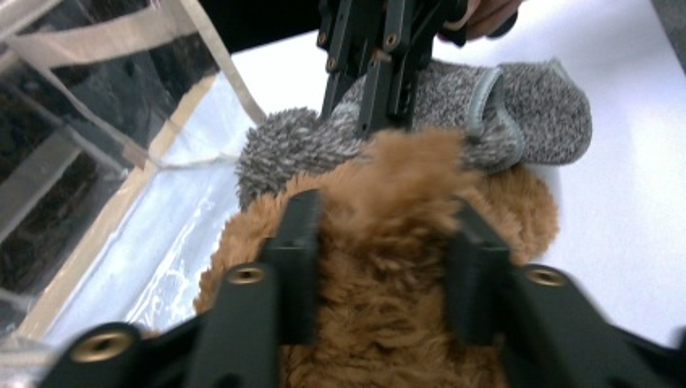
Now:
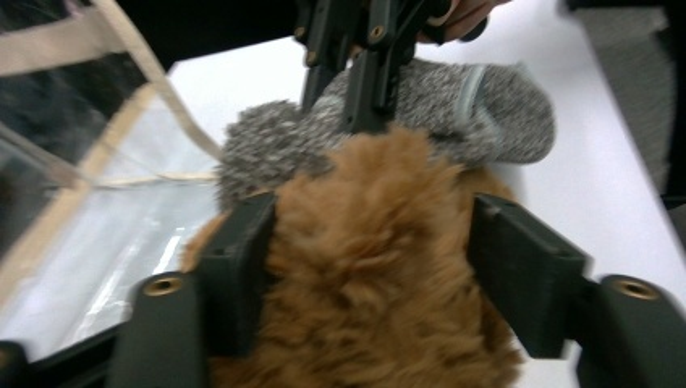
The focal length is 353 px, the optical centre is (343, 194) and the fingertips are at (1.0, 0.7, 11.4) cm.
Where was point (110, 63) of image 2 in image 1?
[182, 45]
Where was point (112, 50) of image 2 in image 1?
[184, 33]
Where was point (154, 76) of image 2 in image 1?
[218, 55]
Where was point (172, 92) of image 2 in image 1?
[234, 70]
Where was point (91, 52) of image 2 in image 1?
[165, 36]
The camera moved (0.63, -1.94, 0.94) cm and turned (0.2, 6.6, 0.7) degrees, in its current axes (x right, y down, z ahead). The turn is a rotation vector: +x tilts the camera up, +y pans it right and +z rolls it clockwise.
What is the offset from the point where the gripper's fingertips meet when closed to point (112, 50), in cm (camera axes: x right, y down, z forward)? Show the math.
Match in image 1: (184, 33)
Lens distortion: small
Corrected for the turn = (184, 33) rotated by (-0.2, -6.6, -0.7) degrees = (130, 27)
Shift in y = 27 − 50 = -23 px
Pixels from centre = 27 − 194 = -167 px
Depth = (focal length × move down − pixels from centre × move ahead) / shift = (353 × (-1.94) − (-167) × 0.94) / (-23) = (-684.82 − (-156.98)) / (-23) = -527.84 / (-23) = 22.9 cm
Right of the camera ≈ -15.1 cm
Down from the camera ≈ -9.5 cm
From the fingertips = (right, down, depth) − fingertips = (-15.1, -9.5, 22.9) − (1.0, 0.7, 11.4) = (-16.1, -10.2, 11.5) cm
Would closing now pinch that exact spot? no
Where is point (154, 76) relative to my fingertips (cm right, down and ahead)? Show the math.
Match in image 1: (218, 55)
Lens distortion: small
Corrected for the turn = (218, 55) rotated by (-0.2, -6.6, -0.7) degrees = (168, 51)
Shift in y = 51 − 76 = -25 px
Pixels from centre = 51 − 194 = -143 px
Depth = (focal length × move down − pixels from centre × move ahead) / shift = (353 × (-1.94) − (-143) × 0.94) / (-25) = (-684.82 − (-134.42)) / (-25) = -550.4 / (-25) = 22.0 cm
Right of the camera = (x − centre x) × depth / focal length = (154 − 343) × 22.0 / 353 = -11.8 cm
Down from the camera = (y − centre y) × depth / focal length = (76 − 194) × 22.0 / 353 = -7.4 cm
From the fingertips = (right, down, depth) − fingertips = (-11.8, -7.4, 22.0) − (1.0, 0.7, 11.4) = (-12.8, -8.1, 10.6) cm
Would closing now pinch that exact spot? no
